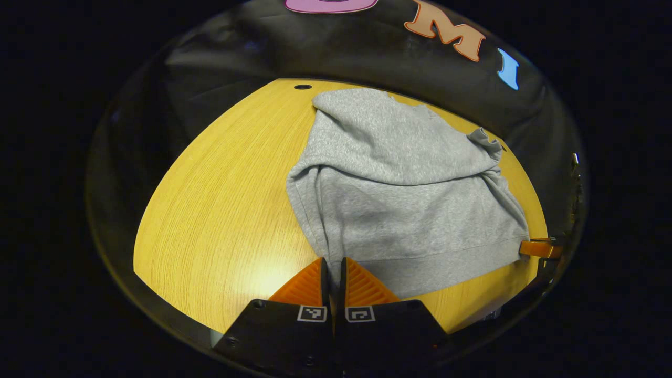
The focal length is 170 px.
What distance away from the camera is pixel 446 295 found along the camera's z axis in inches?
4.97

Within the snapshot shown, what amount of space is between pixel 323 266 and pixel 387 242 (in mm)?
74

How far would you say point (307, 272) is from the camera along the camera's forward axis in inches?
4.47

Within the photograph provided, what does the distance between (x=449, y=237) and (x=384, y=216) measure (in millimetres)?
93

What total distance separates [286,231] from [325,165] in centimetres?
10.1

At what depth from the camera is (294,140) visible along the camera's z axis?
252 millimetres

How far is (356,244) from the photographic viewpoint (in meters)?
0.158

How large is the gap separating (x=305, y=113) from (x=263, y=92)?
8.38 inches

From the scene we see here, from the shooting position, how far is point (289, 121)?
28.4 cm

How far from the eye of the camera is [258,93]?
37.0cm

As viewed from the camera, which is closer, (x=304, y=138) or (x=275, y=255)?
(x=275, y=255)

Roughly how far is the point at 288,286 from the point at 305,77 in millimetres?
614

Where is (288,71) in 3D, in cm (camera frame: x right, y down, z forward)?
(-15.7, -44.6, 40.4)

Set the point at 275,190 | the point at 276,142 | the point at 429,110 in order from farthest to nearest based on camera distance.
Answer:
the point at 429,110 → the point at 276,142 → the point at 275,190

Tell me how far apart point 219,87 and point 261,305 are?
653 mm

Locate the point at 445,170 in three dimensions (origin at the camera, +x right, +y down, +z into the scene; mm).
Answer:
(169, -35, 218)

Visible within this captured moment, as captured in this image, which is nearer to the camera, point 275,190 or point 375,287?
point 375,287

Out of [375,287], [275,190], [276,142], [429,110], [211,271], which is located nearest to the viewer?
[375,287]

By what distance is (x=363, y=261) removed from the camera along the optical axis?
0.489ft

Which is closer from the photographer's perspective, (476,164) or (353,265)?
(353,265)

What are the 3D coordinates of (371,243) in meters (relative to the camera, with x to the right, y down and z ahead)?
(0.036, 0.060, 0.159)

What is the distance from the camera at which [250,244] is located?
151mm

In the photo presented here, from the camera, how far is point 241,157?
0.717ft
